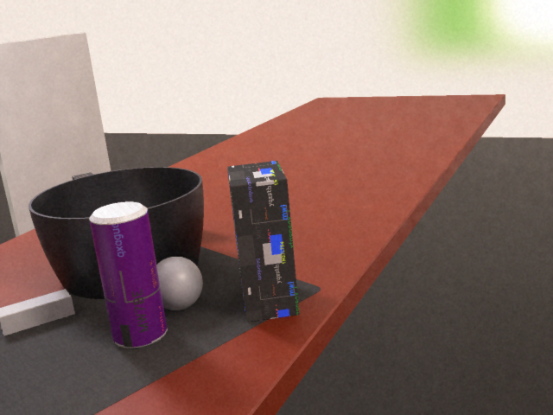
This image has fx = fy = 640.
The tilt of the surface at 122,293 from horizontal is 90 degrees.
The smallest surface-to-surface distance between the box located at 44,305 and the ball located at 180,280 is 8.7 cm.
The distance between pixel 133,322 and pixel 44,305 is 13.5 cm.
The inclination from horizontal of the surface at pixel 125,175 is 88 degrees.
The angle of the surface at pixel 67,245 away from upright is 7 degrees.
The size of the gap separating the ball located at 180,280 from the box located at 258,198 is 4.1 cm.
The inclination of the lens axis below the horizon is 18 degrees.
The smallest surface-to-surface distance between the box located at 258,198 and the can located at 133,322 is 7.9 cm.
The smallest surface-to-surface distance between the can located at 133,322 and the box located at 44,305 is 7.9 cm.
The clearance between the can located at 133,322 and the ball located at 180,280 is 1.1 cm.
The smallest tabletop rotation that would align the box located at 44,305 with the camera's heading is 61 degrees.
